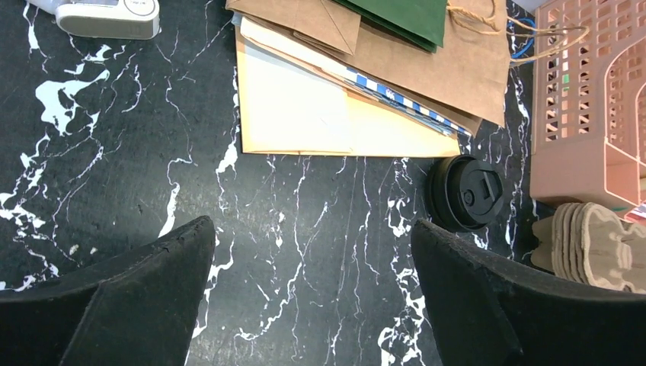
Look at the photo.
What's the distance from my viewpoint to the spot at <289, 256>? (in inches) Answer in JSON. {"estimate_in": 11.6}
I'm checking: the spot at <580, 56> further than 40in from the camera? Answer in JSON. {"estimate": false}
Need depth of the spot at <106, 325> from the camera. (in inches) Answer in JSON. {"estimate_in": 2.9}
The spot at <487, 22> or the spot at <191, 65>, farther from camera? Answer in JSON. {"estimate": "spot at <487, 22>"}
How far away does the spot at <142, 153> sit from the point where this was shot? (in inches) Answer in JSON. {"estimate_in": 10.0}
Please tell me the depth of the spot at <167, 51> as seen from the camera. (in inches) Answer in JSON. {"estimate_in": 10.6}
